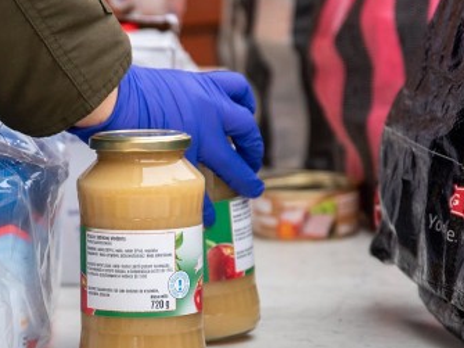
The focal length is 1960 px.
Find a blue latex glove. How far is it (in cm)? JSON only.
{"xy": [195, 117], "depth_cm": 140.2}
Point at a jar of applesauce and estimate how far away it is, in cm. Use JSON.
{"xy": [141, 259], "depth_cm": 129.8}
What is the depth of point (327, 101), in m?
2.007
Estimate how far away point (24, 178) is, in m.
1.363
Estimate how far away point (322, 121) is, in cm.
203.6
